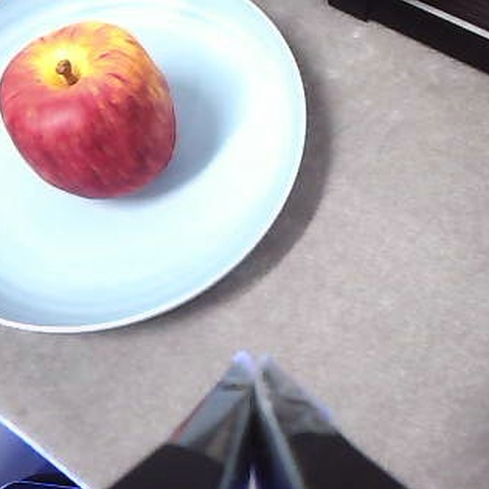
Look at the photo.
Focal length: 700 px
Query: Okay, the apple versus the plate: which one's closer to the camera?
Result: the apple
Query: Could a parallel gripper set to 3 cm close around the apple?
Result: nope
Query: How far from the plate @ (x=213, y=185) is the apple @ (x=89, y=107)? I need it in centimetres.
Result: about 7.8 cm
